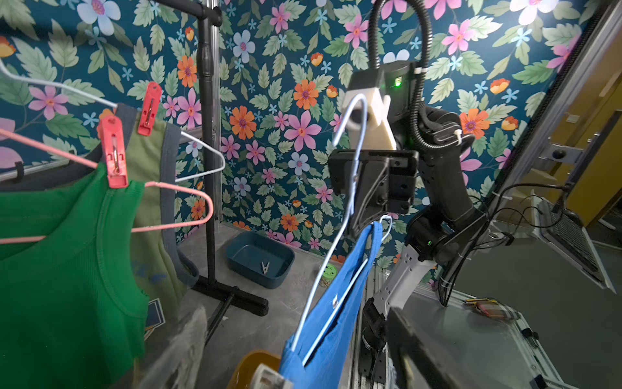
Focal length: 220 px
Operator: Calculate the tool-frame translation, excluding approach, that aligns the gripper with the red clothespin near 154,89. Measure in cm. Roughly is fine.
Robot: left by 16 and up by 8
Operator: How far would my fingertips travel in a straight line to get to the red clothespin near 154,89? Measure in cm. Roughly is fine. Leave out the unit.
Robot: 27
